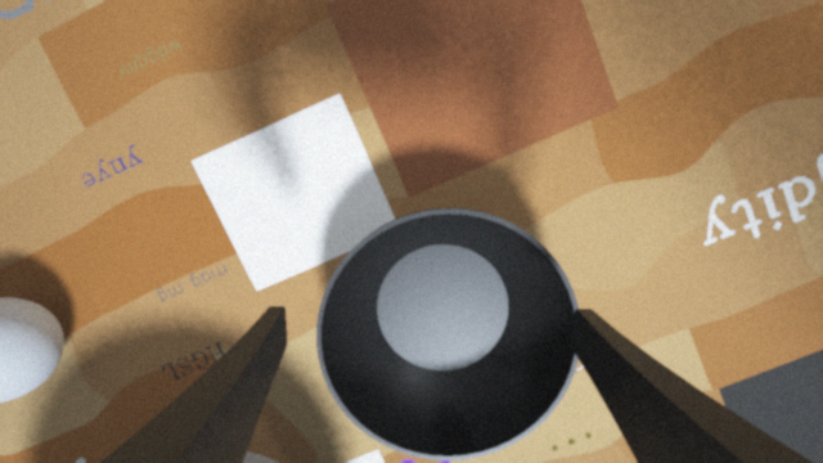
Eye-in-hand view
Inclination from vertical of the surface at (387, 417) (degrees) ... 18
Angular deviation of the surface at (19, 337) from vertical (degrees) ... 25
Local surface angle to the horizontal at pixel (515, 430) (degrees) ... 83
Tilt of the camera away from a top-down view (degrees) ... 9
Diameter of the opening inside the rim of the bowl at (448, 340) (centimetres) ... 8.9
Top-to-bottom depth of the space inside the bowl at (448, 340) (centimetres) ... 3.4
